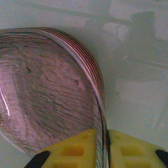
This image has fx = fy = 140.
the plastic bin at (157, 70) L/R: right
depth at the plastic bin at (157, 70) (millimeters): 137
